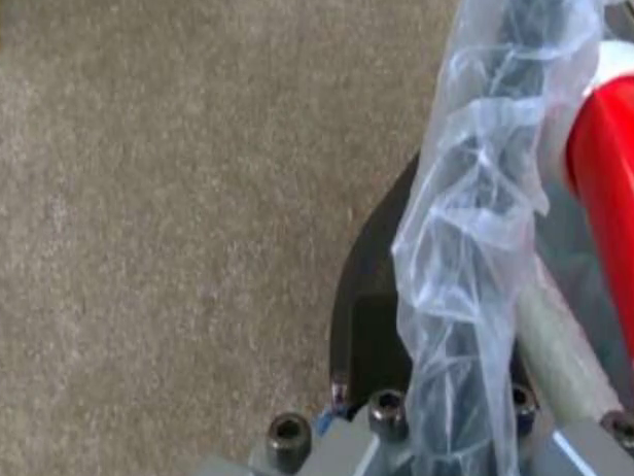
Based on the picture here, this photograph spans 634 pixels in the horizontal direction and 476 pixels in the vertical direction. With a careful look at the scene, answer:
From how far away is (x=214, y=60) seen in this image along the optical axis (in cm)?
43.0

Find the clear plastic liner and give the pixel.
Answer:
(469, 251)

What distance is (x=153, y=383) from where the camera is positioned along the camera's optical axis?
36.9cm

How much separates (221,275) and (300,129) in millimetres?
111

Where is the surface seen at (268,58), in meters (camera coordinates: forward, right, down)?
(0.436, -0.039, -0.112)

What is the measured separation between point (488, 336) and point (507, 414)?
0.49 inches

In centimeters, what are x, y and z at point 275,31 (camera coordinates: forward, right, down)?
(44.2, -3.4, -13.0)

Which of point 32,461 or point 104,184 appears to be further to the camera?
point 104,184

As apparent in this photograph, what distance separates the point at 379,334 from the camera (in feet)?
0.404

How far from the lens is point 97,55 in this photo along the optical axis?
1.377 feet

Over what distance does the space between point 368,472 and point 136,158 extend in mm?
360

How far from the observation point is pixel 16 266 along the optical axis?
14.87 inches

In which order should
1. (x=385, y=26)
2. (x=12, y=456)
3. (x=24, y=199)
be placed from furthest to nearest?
(x=385, y=26)
(x=24, y=199)
(x=12, y=456)

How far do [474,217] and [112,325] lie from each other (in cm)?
33.0

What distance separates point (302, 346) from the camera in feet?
1.264

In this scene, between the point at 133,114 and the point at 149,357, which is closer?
the point at 149,357

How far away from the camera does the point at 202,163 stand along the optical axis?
1.343ft

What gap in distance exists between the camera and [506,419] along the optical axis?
0.314 feet
